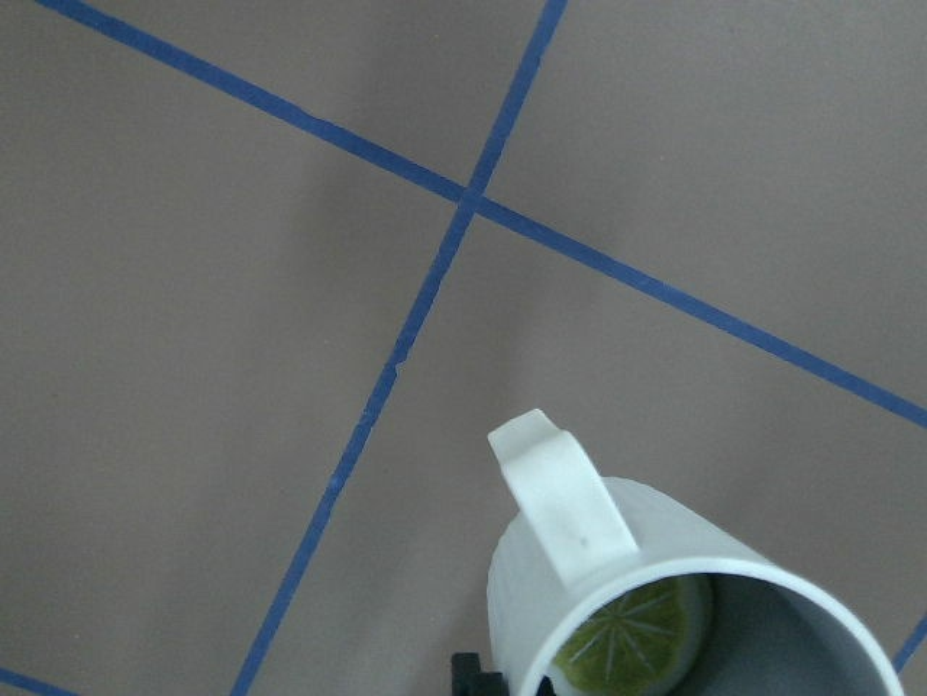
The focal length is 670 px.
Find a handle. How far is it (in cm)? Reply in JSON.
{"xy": [552, 477], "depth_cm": 15.7}
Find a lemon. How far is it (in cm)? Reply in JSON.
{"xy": [635, 648], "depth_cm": 20.6}
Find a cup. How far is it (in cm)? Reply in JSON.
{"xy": [590, 537], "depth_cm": 14.9}
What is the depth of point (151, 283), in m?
0.373
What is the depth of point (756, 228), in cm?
37.8
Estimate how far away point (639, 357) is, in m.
0.393
